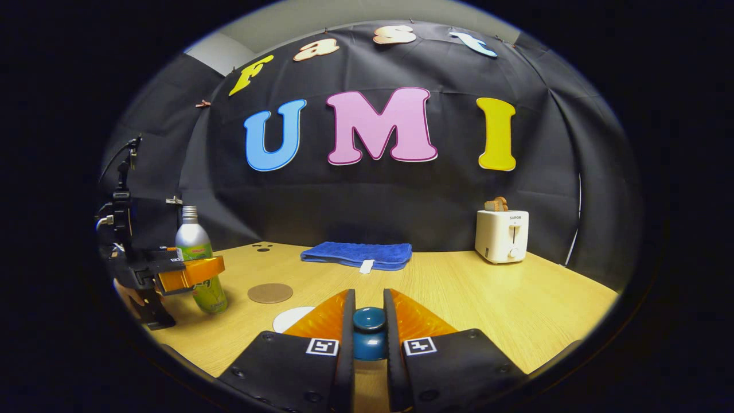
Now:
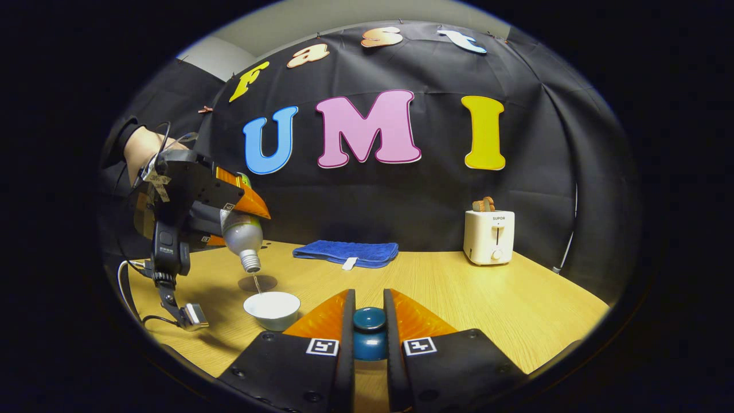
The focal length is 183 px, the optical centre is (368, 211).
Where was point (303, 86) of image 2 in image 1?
[312, 79]
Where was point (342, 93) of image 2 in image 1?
[355, 87]
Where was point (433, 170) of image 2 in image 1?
[447, 170]
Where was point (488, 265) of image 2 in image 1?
[504, 263]
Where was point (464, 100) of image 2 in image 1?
[479, 101]
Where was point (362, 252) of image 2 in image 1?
[377, 254]
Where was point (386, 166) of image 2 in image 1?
[401, 164]
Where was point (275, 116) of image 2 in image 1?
[281, 109]
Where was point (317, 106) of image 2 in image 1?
[328, 100]
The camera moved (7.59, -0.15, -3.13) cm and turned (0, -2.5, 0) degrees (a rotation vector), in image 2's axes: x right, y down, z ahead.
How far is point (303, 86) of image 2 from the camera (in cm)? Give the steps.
Match in image 1: (312, 79)
Lens distortion: too large to triangulate
Depth ≈ 59.5 cm
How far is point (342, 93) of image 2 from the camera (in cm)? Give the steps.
Match in image 1: (355, 87)
Lens distortion: too large to triangulate
Depth ≈ 57.2 cm
